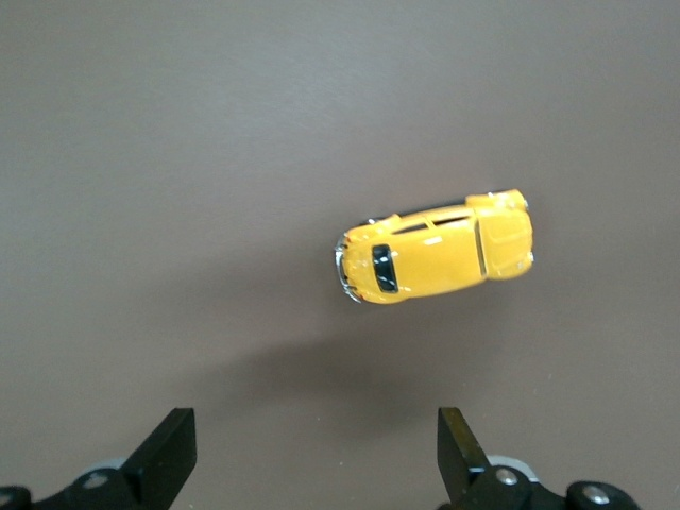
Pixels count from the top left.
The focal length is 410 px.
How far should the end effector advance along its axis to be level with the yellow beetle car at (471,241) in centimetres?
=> approx. 5.1 cm
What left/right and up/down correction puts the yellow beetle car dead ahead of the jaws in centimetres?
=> right by 7.5 cm and up by 6.7 cm
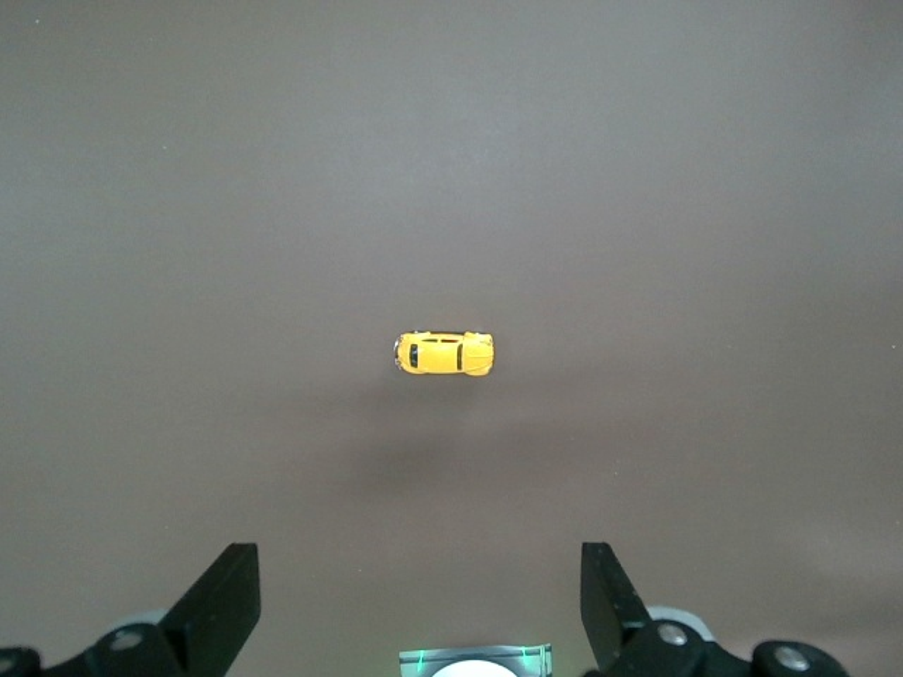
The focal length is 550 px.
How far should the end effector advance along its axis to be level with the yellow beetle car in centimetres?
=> approx. 43.2 cm
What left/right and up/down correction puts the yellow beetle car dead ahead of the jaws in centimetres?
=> left by 2.8 cm and up by 1.7 cm
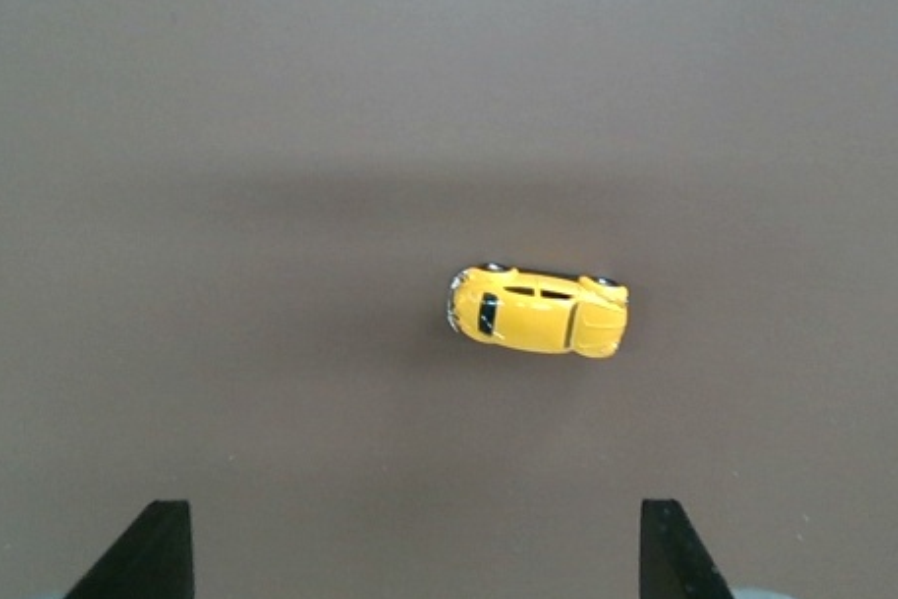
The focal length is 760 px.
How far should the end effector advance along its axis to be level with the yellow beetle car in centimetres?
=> approx. 28.4 cm
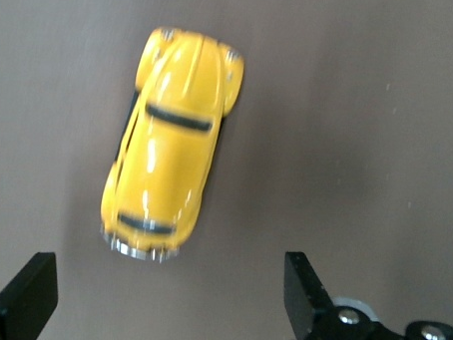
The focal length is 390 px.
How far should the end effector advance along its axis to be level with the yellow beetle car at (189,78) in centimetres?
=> approx. 1.2 cm
